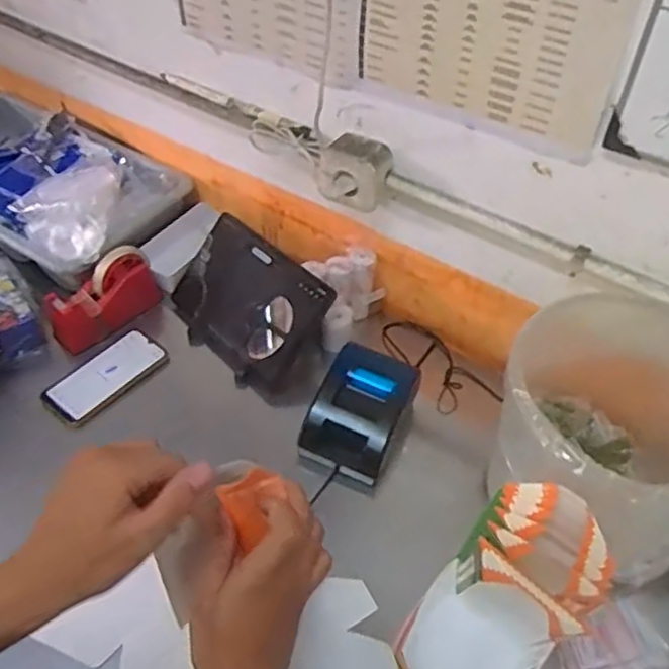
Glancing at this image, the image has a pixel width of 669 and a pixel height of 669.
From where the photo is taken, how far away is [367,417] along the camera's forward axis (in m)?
0.865

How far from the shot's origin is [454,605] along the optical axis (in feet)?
2.029

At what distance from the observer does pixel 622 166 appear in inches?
27.59

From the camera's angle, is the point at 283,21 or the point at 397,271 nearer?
the point at 283,21

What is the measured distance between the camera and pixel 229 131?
101.1 centimetres

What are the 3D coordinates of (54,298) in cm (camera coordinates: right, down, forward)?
(-40.9, -5.2, 97.8)

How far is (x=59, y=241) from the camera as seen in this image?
1.031 m

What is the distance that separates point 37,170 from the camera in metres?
1.118

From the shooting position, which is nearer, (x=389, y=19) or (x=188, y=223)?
(x=389, y=19)

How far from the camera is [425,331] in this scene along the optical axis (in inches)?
41.02

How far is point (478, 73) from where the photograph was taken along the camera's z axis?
28.73 inches

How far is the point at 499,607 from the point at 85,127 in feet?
3.479

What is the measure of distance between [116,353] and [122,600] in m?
0.375

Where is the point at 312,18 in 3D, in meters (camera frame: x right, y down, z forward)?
(-0.026, -0.383, 0.815)

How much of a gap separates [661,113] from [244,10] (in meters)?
0.516

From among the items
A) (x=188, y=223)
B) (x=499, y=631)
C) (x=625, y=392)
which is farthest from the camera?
(x=188, y=223)

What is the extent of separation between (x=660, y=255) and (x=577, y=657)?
444mm

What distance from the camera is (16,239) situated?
105.3 cm

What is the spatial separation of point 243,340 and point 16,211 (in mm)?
419

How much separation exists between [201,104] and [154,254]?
258 millimetres

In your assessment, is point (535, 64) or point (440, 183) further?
point (440, 183)

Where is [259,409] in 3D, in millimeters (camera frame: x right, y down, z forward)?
(-111, 111, 990)

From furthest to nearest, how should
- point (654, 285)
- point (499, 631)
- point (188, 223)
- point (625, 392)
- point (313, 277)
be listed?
point (188, 223)
point (313, 277)
point (625, 392)
point (654, 285)
point (499, 631)
